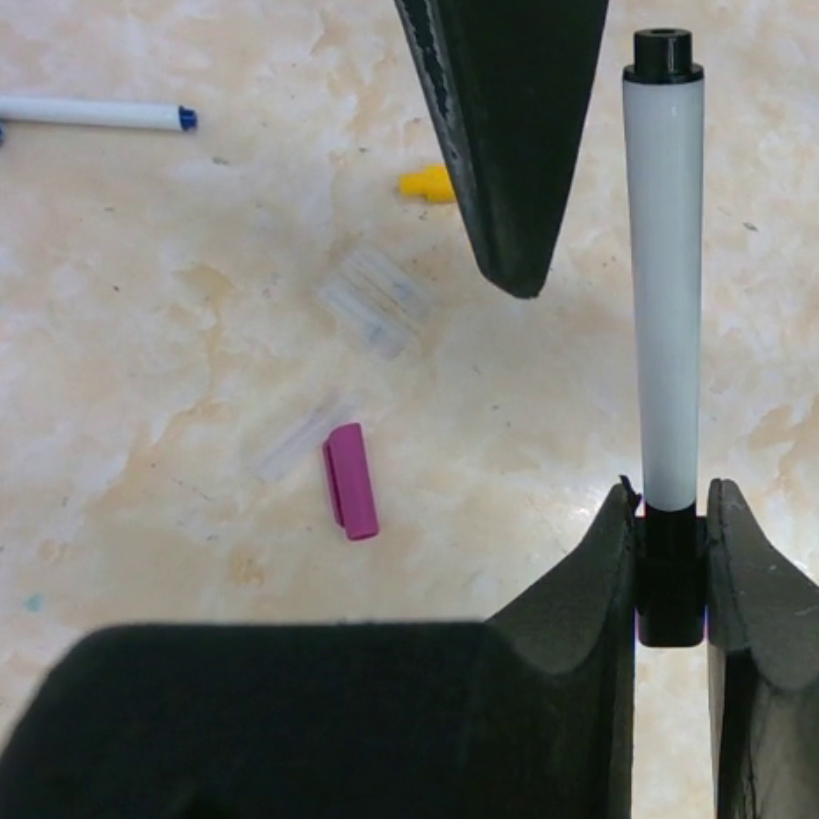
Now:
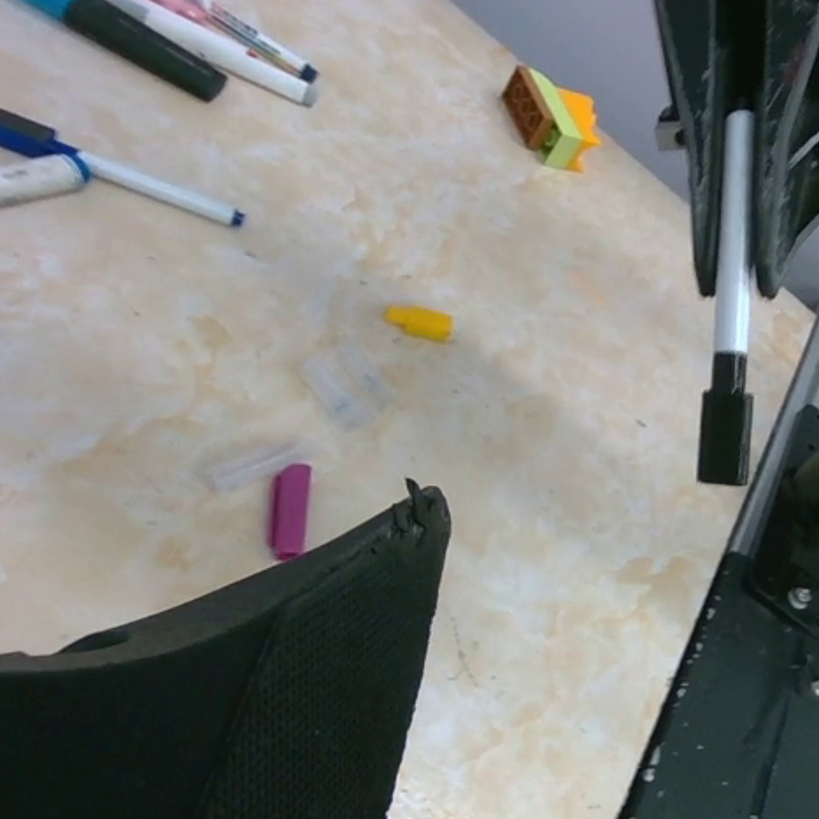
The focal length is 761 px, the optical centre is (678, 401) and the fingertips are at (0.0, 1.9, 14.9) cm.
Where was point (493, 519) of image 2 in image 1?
[588, 415]
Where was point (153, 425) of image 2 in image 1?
[178, 422]
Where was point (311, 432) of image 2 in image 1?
[351, 374]
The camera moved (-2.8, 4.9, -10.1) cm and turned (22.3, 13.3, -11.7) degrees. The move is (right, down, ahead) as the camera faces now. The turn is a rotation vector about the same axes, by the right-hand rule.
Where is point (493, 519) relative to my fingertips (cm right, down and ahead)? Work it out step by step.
Same point in image 1: (588, 415)
Lens distortion: small
Without the rotation = (588, 415) rotated by (-22.3, -13.3, 11.7) degrees = (348, 697)
Disparity in y = 697 - 519 = 178 px
Pixels from centre = 697 - 401 = 296 px
Depth = (focal length * move down - pixels from centre * move ahead) / disparity = (761 * 4.9 - 296 * (-10.1)) / 178 = (3728.9 - (-2989.6)) / 178 = 6718.5 / 178 = 37.7 cm
Right of the camera = (x - centre x) * depth / focal length = (493 - 678) * 37.7 / 761 = -9.2 cm
Down from the camera = (y - centre y) * depth / focal length = (519 - 401) * 37.7 / 761 = 5.8 cm
Offset = (right, down, depth) - fingertips = (-9.2, 5.8, 37.7) - (0.0, 1.9, 14.9) = (-9.2, 3.9, 22.8) cm
Would the fingertips close on that exact spot? no
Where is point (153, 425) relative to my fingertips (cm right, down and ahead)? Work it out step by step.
Same point in image 1: (178, 422)
Lens distortion: small
Without the rotation = (178, 422) rotated by (-22.3, -13.3, 11.7) degrees = (-206, 616)
Disparity in x = -206 - 153 = -359 px
Pixels from centre = -206 - 678 = -884 px
Depth = (focal length * move right - pixels from centre * move ahead) / disparity = (761 * (-2.8) - (-884) * (-10.1)) / (-359) = (-2130.8 - 8928.4) / (-359) = -11059.2 / (-359) = 30.8 cm
Right of the camera ~ -21.5 cm
Down from the camera ~ 1.0 cm
Offset = (right, down, depth) - fingertips = (-21.5, 1.0, 30.8) - (0.0, 1.9, 14.9) = (-21.5, -0.9, 15.9) cm
Would the fingertips close on that exact spot? no
